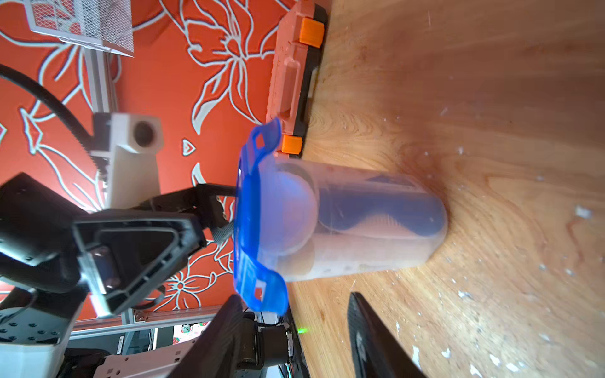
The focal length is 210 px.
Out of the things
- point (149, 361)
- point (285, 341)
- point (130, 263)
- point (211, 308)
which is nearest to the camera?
point (130, 263)

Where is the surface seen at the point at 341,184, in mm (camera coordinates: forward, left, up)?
(135, -29, 0)

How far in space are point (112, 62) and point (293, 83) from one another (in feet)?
1.32

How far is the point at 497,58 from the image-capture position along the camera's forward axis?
0.432 ft

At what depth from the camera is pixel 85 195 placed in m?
0.53

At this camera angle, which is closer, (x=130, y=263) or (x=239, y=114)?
(x=130, y=263)

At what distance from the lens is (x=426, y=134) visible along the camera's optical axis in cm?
17.6

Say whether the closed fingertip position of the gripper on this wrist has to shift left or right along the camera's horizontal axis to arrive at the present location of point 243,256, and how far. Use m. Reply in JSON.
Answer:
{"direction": "left", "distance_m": 0.027}

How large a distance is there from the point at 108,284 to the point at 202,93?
0.48 meters

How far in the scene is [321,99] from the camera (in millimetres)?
381

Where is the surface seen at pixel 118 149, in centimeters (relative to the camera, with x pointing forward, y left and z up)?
(18.0, 15.1, 2.8)

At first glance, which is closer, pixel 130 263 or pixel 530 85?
pixel 530 85

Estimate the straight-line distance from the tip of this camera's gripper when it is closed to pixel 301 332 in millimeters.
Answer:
382

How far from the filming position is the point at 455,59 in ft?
0.51

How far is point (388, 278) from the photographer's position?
20.7 centimetres

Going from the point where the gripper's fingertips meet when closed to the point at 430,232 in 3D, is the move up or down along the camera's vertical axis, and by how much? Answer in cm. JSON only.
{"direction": "up", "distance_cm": 1.9}

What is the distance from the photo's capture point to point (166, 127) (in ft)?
1.74

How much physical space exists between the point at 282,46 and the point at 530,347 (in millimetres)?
505

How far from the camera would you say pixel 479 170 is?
13.7cm

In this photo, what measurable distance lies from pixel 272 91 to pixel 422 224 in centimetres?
45.9

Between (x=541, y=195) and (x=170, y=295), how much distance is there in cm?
86.5

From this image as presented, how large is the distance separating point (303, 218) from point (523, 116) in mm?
134

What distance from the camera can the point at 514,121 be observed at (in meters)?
0.12

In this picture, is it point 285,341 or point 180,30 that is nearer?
point 285,341

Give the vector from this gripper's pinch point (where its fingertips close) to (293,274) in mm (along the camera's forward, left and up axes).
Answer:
(25, 2, 3)

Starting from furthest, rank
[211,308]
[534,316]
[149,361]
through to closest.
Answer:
[211,308]
[149,361]
[534,316]

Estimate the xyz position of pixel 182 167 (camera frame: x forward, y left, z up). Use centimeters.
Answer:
(56.9, 30.3, 4.3)
